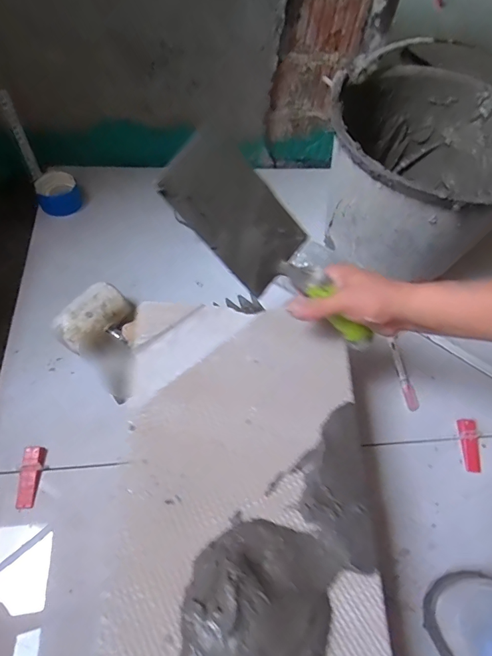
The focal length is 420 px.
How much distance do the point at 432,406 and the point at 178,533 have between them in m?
0.461

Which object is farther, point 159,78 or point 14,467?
point 159,78

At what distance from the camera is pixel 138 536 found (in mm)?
383

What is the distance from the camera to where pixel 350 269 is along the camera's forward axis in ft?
1.508

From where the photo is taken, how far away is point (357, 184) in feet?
1.931

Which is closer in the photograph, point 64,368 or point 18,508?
point 18,508

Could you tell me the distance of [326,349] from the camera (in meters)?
0.493

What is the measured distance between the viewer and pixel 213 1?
2.094ft

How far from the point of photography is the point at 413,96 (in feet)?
2.222

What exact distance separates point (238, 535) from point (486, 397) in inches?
18.95

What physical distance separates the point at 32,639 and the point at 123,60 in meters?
0.833

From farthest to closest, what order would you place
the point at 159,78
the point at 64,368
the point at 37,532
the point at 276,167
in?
the point at 276,167, the point at 159,78, the point at 64,368, the point at 37,532

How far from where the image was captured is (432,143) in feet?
2.428

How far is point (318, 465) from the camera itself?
41.5cm

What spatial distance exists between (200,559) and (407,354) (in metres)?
0.453

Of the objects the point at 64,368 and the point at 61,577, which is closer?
the point at 61,577

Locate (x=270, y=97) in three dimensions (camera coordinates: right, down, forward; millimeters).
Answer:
(46, -421, 773)

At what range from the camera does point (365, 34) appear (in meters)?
0.703

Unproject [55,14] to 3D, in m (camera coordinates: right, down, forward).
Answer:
(-0.306, -0.504, 0.680)

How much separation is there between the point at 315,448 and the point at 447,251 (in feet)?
1.234

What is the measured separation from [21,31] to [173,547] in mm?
808

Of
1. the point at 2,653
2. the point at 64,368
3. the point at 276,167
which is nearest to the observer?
the point at 2,653

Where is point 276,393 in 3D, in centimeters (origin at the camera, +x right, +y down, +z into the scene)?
(3.4, 7.3, 47.2)
